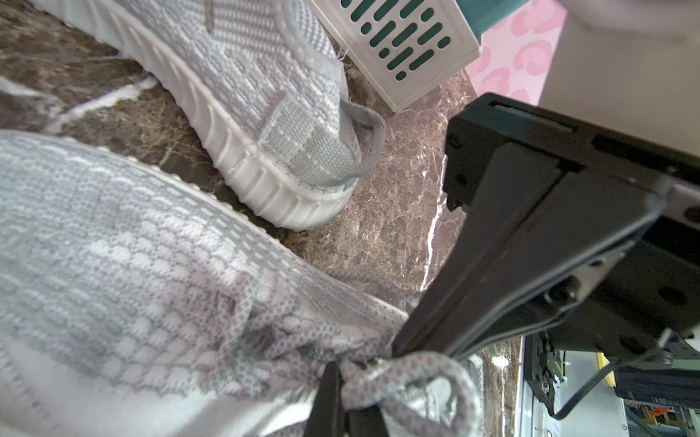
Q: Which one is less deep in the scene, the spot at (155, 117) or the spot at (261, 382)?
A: spot at (261, 382)
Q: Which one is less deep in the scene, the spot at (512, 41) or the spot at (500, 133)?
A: spot at (500, 133)
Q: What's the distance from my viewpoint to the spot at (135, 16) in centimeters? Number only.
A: 10.2
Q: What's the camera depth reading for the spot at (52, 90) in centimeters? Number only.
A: 10.8
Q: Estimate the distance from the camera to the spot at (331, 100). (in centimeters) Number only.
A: 10.6
